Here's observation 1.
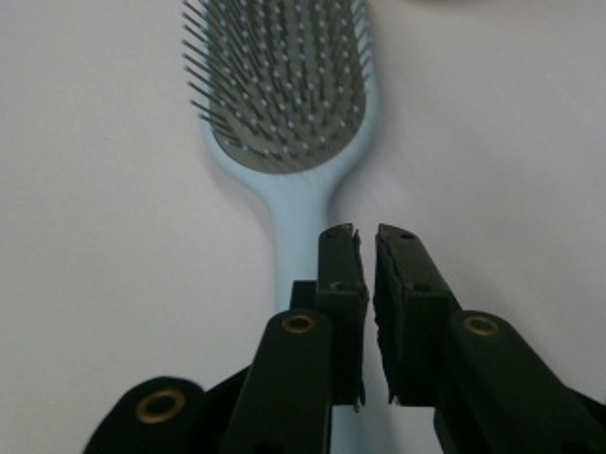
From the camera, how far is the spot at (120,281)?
17.2 cm
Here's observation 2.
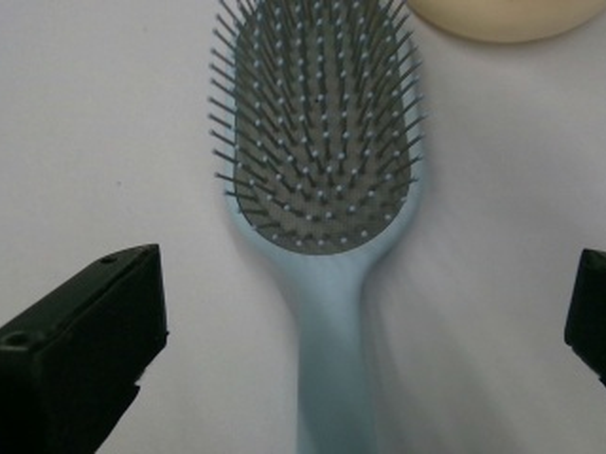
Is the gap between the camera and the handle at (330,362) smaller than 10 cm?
No
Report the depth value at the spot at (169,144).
17.5 cm
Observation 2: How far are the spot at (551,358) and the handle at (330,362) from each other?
7.8 cm
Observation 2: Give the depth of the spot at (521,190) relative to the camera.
15.3 cm
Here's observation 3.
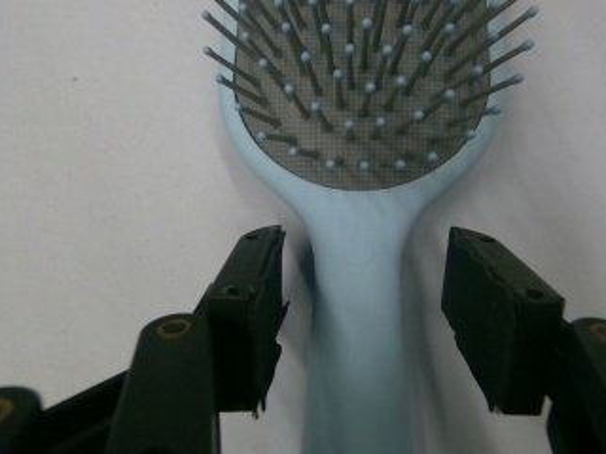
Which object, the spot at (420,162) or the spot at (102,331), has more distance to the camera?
The spot at (102,331)
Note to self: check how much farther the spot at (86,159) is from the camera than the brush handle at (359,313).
4.1 cm
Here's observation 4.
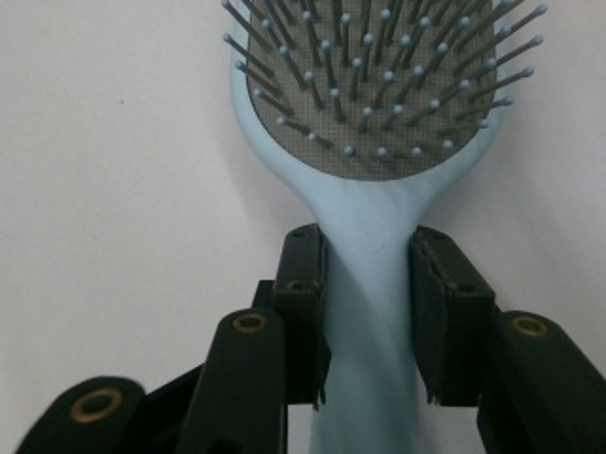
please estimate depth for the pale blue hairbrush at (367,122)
8.5 cm
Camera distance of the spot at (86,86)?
14.5 cm
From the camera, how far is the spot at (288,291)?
6.9 cm
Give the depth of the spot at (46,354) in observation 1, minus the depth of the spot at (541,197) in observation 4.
4.8 cm
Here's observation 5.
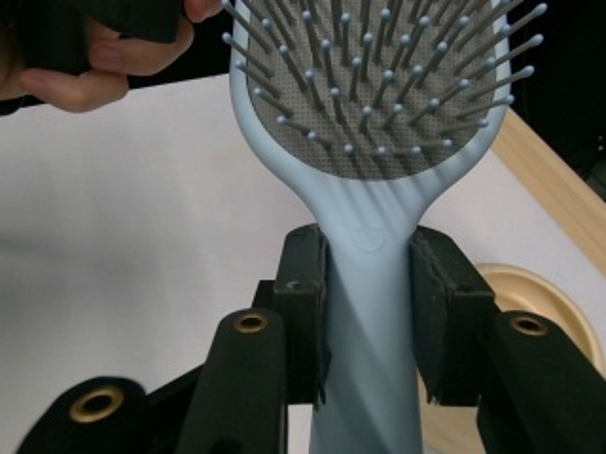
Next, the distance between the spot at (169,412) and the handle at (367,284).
4.3 cm
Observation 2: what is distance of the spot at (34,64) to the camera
19.2 cm
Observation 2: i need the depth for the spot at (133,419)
15.3 cm
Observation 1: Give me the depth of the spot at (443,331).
6.8 cm
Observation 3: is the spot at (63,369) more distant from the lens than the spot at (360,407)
Yes
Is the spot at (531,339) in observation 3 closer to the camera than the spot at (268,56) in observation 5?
Yes
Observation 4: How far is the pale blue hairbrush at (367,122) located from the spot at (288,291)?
4.0 cm
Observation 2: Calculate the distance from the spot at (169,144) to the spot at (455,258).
12.4 cm
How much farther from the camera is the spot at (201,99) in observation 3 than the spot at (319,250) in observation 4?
4.1 cm
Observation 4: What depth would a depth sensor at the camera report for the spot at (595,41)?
12.8 cm
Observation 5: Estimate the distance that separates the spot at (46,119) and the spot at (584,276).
53.3 cm
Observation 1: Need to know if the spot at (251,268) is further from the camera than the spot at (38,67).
No
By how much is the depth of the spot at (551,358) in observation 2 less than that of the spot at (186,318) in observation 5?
17.6 cm
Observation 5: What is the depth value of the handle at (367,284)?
8.5 cm
